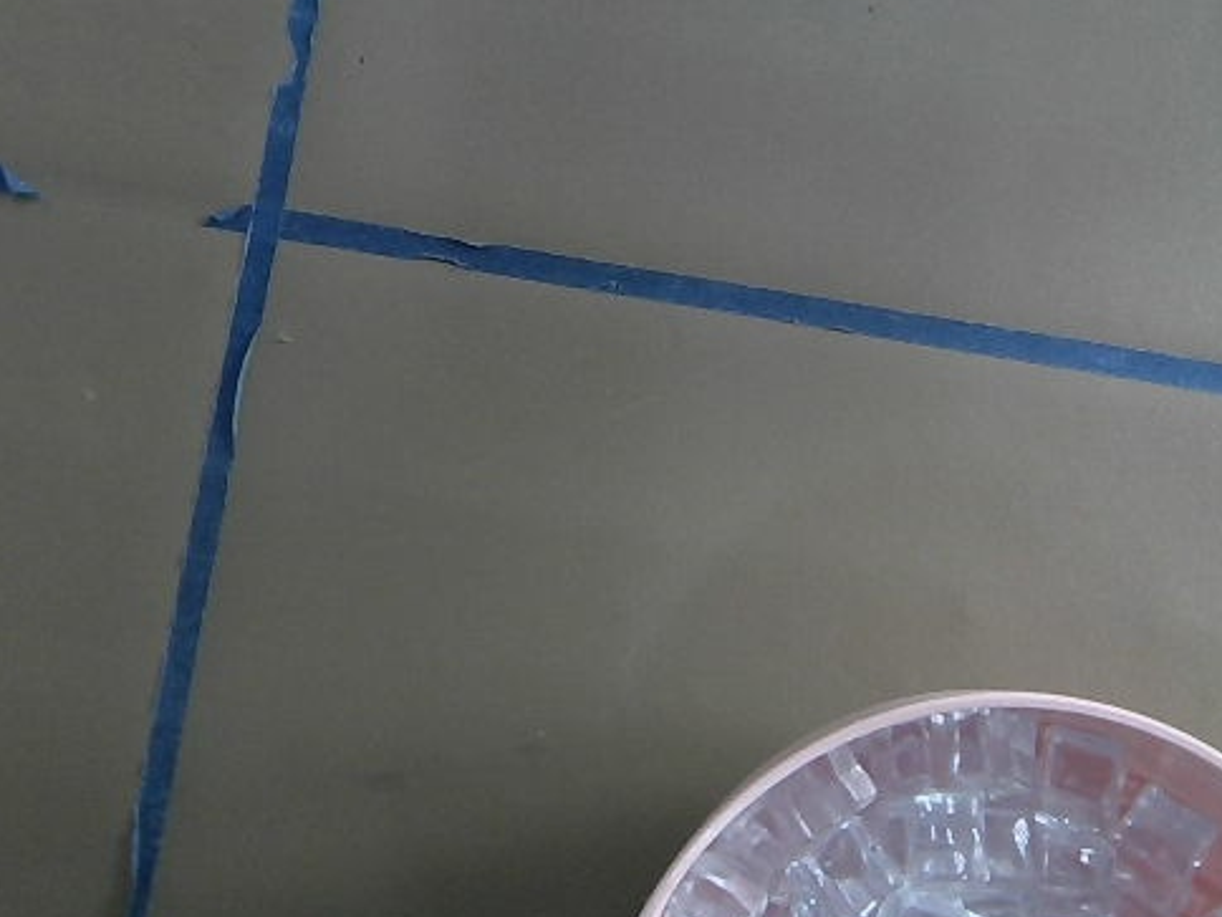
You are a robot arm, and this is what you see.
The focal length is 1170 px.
Prompt: I'm about to grab the ice at pixel x=1165, y=839. How wide is it (centimeters)? Reply in plain English.
Response: Around 2.3 centimeters, I'd say.

